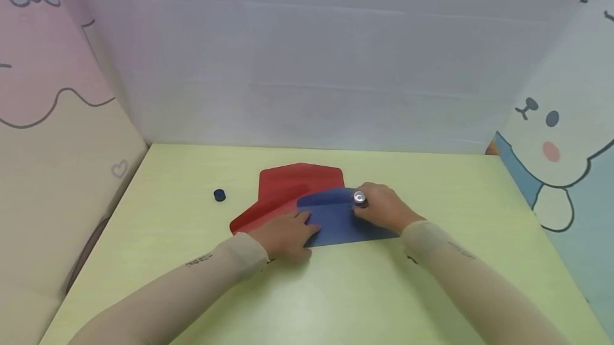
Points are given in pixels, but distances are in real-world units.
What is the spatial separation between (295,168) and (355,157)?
0.180 meters

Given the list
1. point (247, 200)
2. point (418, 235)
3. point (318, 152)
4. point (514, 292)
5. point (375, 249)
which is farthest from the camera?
point (318, 152)

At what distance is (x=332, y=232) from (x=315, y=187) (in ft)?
0.440

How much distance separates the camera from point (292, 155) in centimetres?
80.7

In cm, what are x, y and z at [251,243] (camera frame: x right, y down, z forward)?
(-9.1, 13.0, 49.8)

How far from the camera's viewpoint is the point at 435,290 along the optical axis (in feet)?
1.965

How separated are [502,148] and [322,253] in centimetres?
58.3

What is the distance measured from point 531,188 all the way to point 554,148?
124 millimetres

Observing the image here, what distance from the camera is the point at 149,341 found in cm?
35.8

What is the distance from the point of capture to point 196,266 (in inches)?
17.15

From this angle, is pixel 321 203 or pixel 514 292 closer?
pixel 514 292

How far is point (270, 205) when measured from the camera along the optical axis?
70.6 centimetres

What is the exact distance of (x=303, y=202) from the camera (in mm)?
714

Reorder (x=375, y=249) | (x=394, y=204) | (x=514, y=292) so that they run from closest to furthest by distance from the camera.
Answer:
1. (x=514, y=292)
2. (x=394, y=204)
3. (x=375, y=249)

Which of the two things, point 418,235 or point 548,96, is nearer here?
point 418,235

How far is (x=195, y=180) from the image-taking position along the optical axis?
74.3 cm

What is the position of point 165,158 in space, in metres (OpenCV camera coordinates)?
(-0.381, -0.042, 0.793)

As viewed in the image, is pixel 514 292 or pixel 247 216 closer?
pixel 514 292

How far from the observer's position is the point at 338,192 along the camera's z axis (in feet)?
2.440

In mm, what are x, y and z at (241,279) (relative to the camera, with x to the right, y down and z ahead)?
(-102, 185, 474)

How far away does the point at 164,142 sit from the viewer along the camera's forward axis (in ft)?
2.692

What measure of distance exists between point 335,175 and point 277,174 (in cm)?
15.0

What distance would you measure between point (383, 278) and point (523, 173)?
1.504ft
